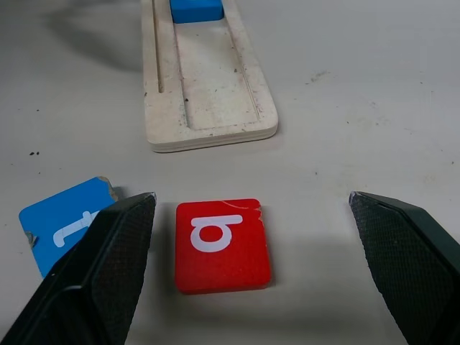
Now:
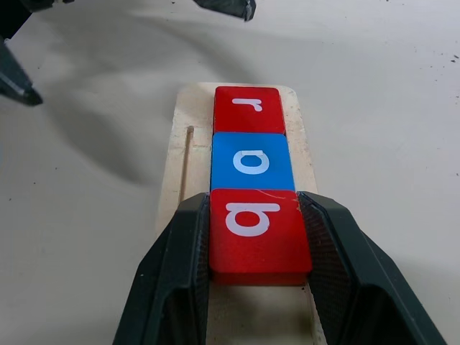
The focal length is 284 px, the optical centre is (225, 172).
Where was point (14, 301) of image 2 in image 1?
[66, 77]
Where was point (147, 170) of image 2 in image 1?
[129, 17]
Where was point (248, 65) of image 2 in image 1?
out of view
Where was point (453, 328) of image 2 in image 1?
[315, 52]
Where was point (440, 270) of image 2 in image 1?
[311, 34]
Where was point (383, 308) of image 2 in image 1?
on the gripper
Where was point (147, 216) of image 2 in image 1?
[135, 36]
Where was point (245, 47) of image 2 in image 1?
out of view
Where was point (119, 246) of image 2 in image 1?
[122, 49]
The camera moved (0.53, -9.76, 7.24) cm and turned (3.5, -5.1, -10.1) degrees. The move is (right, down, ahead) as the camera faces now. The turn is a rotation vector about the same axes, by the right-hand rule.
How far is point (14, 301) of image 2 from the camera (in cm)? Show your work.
In image 1: (66, 77)
Lens distortion: small
Without the rotation = (66, 77) rotated by (-3.5, 5.1, 10.1) degrees = (117, 77)
Disparity in y = 77 − 301 = -224 px
Pixels from centre = 77 − 172 = -95 px
Depth = (focal length × move down − pixels from centre × move ahead) ÷ disparity = (284 × (-9.76) − (-95) × 7.24) ÷ (-224) = (-2771.84 − (-687.8)) ÷ (-224) = -2084.04 ÷ (-224) = 9.3 cm
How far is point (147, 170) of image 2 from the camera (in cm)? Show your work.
In image 1: (129, 17)
Lens distortion: small
Without the rotation = (129, 17) rotated by (-3.5, 5.1, 10.1) degrees = (184, 30)
Disparity in y = 30 − 170 = -140 px
Pixels from centre = 30 − 172 = -142 px
Depth = (focal length × move down − pixels from centre × move ahead) ÷ disparity = (284 × (-9.76) − (-142) × 7.24) ÷ (-140) = (-2771.84 − (-1028.08)) ÷ (-140) = -1743.76 ÷ (-140) = 12.5 cm
